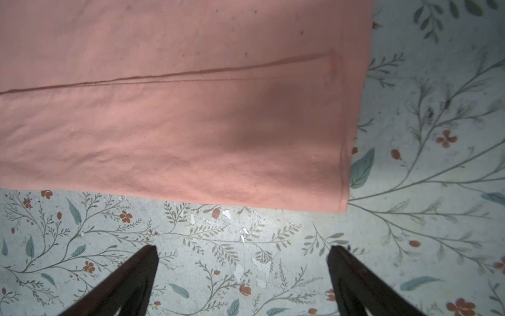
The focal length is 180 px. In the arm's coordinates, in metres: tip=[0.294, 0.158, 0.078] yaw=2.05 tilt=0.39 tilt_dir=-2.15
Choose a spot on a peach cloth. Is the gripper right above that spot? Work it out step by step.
Peach cloth: at (242, 133)
Going straight down, the gripper lands at: (256, 204)
Offset right in the image: about -0.013 m
Offset up in the image: about 0.058 m
Image right, in the arm's axes = (cos(yaw), sin(yaw)) = (cos(2.05), sin(2.05)) = (-0.461, 0.887)
Image up, in the arm's axes = (-sin(yaw), cos(yaw)) = (-0.887, -0.461)
Move = offset right * image right + offset up * image up = -0.013 * (-0.461, 0.887) + 0.058 * (-0.887, -0.461) = (-0.045, -0.038) m
New position = tip + move = (0.294, 0.158) + (-0.045, -0.038) = (0.249, 0.120) m
Length of the move = sqrt((-0.045)^2 + (-0.038)^2) = 0.059 m
Lined up (within 0.02 m)? 0.059 >= 0.02, so no
